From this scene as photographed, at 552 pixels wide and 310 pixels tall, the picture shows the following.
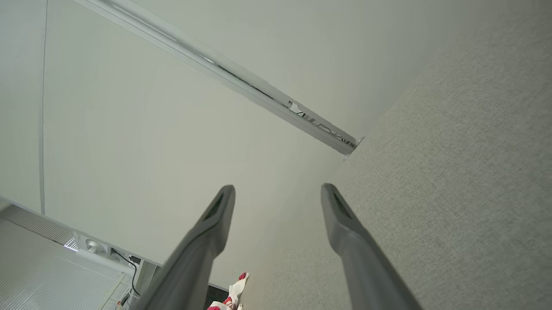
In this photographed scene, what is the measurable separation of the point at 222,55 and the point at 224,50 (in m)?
0.02

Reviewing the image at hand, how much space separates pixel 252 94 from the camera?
0.65 meters

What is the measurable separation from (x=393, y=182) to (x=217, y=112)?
568 mm

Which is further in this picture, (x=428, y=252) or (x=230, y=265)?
(x=230, y=265)

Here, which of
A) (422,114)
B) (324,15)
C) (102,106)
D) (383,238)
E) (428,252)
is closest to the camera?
(428,252)

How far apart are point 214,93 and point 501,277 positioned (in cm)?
69.3

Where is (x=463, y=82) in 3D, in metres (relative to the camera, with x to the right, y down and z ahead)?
(0.220, -0.106, 0.242)

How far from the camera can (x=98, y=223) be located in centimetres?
94.3

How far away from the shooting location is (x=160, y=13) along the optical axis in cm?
56.1

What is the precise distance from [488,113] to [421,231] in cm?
13.0

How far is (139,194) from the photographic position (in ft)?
2.79

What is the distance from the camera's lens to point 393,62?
1.882 feet

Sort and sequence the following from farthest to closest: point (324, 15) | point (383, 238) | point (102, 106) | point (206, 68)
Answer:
point (102, 106) → point (206, 68) → point (324, 15) → point (383, 238)

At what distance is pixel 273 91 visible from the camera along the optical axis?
25.28 inches

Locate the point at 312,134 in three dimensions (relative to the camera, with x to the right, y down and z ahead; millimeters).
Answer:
(118, -123, 693)

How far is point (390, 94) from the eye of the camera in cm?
61.7

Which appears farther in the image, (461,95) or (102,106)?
(102,106)

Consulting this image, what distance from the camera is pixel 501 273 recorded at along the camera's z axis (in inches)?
5.23

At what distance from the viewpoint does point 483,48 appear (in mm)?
238

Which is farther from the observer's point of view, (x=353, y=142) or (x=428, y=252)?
(x=353, y=142)

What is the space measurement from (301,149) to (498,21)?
0.52m

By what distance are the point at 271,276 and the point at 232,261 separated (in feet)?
2.02

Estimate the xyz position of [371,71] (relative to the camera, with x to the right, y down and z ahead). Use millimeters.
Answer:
(267, -285, 590)
